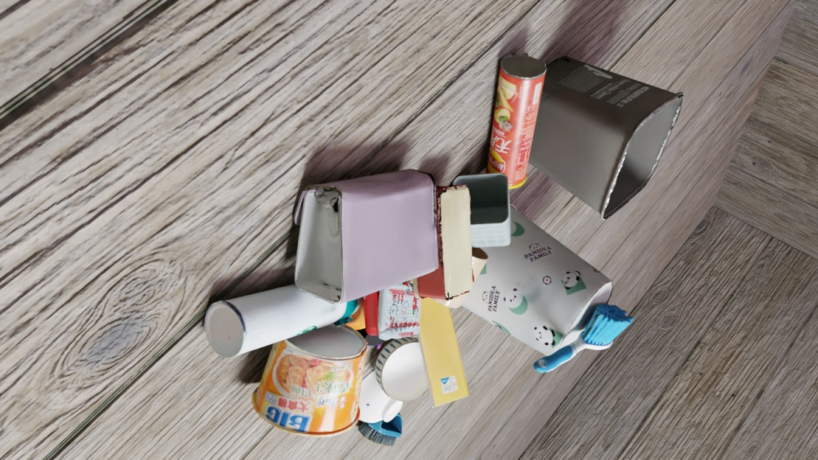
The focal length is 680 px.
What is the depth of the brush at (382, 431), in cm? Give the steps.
Opposite edges: (357, 429), (402, 421)
Physical size parallel to the image plane ~ 9.1 cm
Size in pixels = sqrt((402 - 357)**2 + (429 - 421)**2) = 46 px
Depth = focal length * physical size / size in pixels = 680 * 9.1 / 46 = 134.5 cm
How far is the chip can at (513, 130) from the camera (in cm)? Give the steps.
Opposite edges: (532, 57), (508, 187)
Physical size parallel to the image plane ~ 21.1 cm
Size in pixels = sqrt((532 - 508)**2 + (187 - 57)**2) = 132 px
Depth = focal length * physical size / size in pixels = 680 * 21.1 / 132 = 108.7 cm
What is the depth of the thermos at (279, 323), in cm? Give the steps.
Opposite edges: (207, 339), (355, 302)
Physical size parallel to the image plane ~ 19.4 cm
Size in pixels = sqrt((355 - 207)**2 + (339 - 302)**2) = 153 px
Depth = focal length * physical size / size in pixels = 680 * 19.4 / 153 = 86.2 cm
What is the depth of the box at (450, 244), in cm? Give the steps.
Opposite edges: (467, 187), (437, 300)
Physical size parallel to the image plane ~ 17.6 cm
Size in pixels = sqrt((467 - 437)**2 + (300 - 187)**2) = 117 px
Depth = focal length * physical size / size in pixels = 680 * 17.6 / 117 = 102.3 cm
